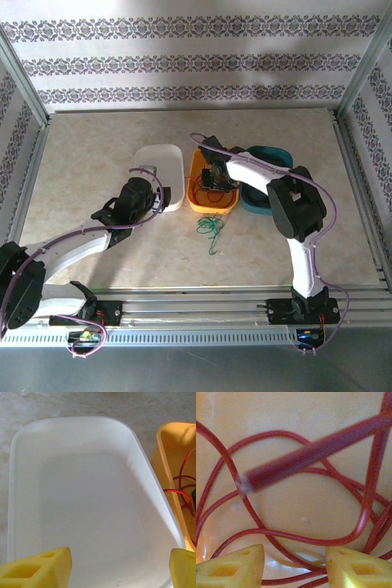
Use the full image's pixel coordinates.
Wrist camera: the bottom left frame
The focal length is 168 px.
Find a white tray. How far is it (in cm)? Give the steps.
Position in the image: (24, 498)
Endpoints: (8, 506), (169, 506)
Size in the image = 169 - 8 = 161 px
Actual size ≈ 16.6 cm
Depth = focal length × actual size / size in the image = 168 × 16.6 / 161 = 17.3 cm
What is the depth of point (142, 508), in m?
0.242
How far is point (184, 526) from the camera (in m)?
0.180
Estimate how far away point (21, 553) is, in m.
0.152
